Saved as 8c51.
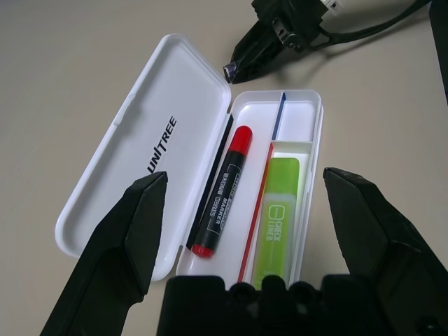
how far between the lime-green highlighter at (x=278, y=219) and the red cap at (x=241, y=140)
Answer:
3.3 inches.
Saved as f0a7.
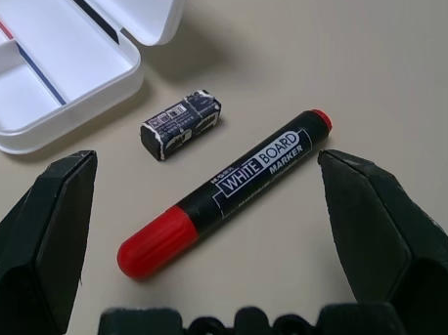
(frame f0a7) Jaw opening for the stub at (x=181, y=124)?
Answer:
0.8 inches.
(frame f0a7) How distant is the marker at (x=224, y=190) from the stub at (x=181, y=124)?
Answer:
1.7 inches.
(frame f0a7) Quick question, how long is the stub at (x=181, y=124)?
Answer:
1.8 inches.
